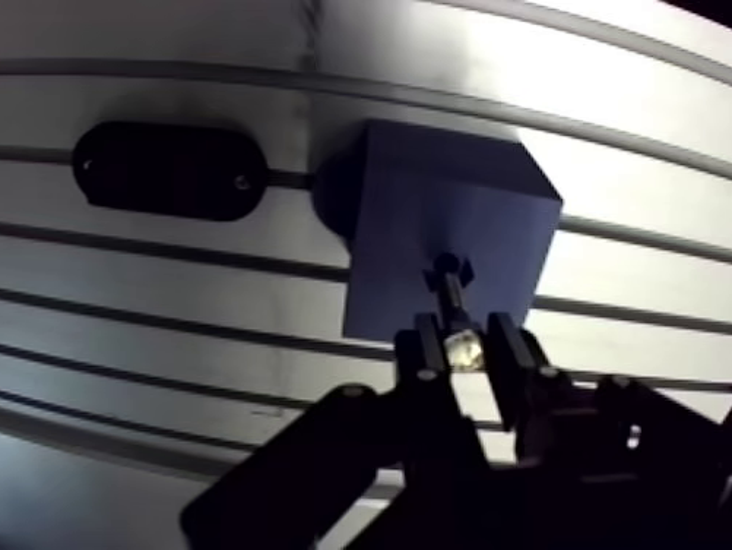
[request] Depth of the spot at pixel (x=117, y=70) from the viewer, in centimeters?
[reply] 24.7 centimeters.
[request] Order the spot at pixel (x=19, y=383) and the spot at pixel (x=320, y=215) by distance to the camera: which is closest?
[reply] The spot at pixel (x=320, y=215).
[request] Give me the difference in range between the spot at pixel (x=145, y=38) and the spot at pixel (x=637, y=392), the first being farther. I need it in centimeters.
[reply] 10.9 centimeters.
